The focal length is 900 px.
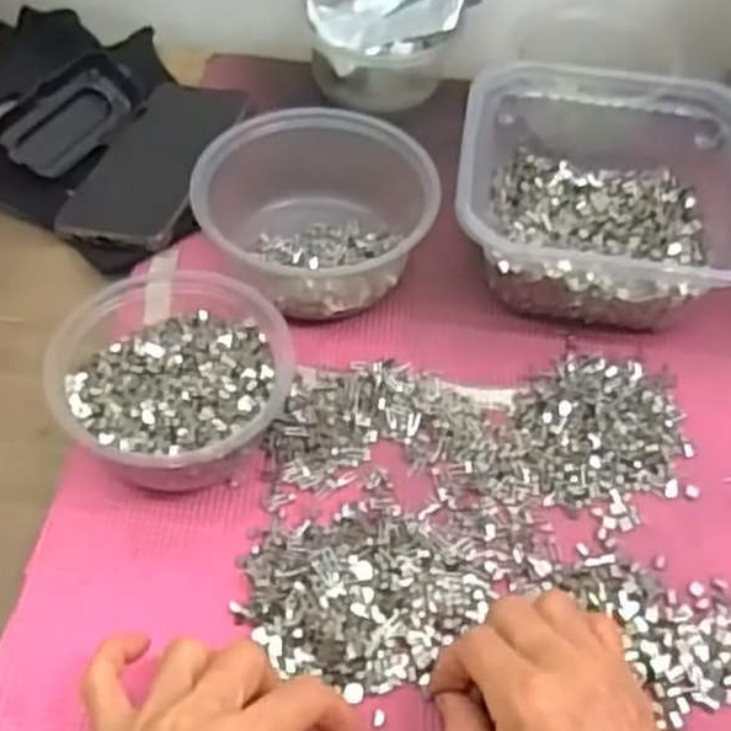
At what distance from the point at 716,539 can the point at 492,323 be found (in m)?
0.173

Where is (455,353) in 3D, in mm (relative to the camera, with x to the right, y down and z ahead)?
(52, -7, 515)

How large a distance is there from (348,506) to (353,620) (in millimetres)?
64

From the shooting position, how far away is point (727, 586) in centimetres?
43.1

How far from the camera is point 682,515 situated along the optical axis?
45.4 centimetres

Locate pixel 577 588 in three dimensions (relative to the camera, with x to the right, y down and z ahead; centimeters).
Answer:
(10.1, 10.6, 42.3)

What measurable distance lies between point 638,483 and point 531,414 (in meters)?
0.066

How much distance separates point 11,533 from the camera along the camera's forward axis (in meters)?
0.459

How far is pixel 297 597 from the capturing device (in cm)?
41.1

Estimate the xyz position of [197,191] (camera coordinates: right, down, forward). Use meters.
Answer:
(-0.093, -0.096, 0.501)

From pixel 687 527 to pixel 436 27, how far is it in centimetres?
36.4

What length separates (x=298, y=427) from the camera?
0.473m

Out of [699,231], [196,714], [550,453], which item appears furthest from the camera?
[699,231]

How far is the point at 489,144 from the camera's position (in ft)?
1.844

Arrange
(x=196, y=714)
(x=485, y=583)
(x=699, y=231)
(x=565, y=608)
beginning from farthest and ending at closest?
(x=699, y=231) → (x=485, y=583) → (x=565, y=608) → (x=196, y=714)

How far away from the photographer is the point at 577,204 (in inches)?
22.98

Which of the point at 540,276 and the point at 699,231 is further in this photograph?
the point at 699,231

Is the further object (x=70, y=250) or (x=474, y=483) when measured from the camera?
(x=70, y=250)

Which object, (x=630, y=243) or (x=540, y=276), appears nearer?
(x=540, y=276)

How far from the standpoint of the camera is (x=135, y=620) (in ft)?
1.345

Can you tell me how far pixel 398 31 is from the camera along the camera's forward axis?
2.023ft

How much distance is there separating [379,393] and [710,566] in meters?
0.189

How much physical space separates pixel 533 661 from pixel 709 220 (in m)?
0.321
